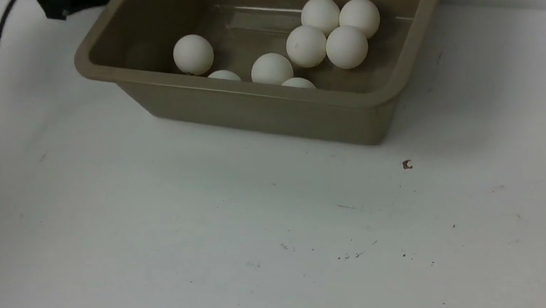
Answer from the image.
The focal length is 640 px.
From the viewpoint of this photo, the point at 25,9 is 85.4 centimetres away.
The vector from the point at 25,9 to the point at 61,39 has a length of 10.0 centimetres.
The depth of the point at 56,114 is 70.6 centimetres.
